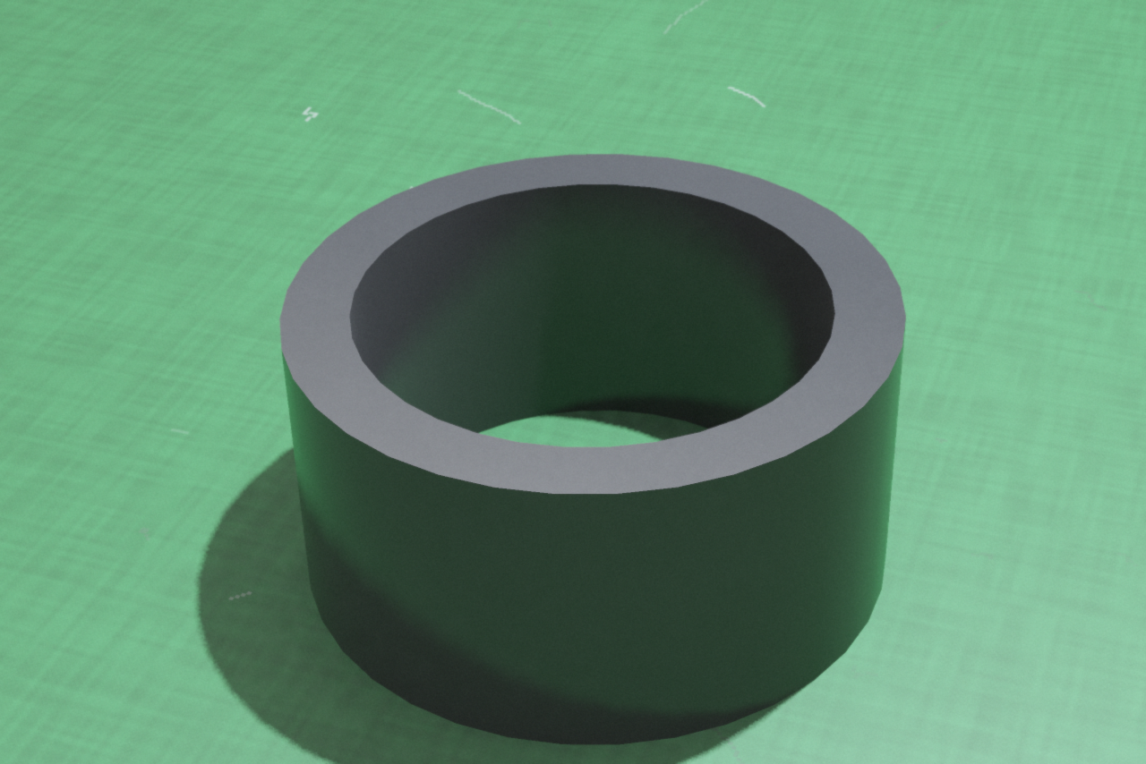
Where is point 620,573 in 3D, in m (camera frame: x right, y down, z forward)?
(0.007, 0.027, 0.293)

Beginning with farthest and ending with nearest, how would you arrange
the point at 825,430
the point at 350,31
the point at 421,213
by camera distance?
the point at 350,31
the point at 421,213
the point at 825,430

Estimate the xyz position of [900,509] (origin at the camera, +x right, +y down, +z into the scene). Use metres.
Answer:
(0.057, 0.022, 0.358)

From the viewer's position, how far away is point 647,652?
303mm

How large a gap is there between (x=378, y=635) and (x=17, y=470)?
3.61 inches

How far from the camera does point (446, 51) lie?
510 millimetres

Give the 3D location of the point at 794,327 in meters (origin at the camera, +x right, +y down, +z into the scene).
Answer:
(0.037, -0.009, 0.348)

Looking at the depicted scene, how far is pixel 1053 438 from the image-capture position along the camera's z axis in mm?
374

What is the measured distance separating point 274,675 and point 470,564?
0.048 metres

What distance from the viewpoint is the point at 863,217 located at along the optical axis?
1.442 feet

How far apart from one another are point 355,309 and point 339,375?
0.077 ft

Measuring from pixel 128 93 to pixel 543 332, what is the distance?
16.9cm

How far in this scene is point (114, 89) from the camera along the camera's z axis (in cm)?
49.6

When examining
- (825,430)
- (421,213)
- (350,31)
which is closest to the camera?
(825,430)

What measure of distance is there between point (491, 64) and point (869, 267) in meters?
0.193

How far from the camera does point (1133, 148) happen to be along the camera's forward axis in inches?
18.19

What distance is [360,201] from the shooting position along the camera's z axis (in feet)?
1.475

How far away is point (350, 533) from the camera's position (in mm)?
311

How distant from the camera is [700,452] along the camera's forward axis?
29.3 cm

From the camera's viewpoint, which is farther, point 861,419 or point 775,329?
point 775,329

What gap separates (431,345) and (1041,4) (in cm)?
23.6

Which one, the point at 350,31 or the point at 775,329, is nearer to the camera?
the point at 775,329
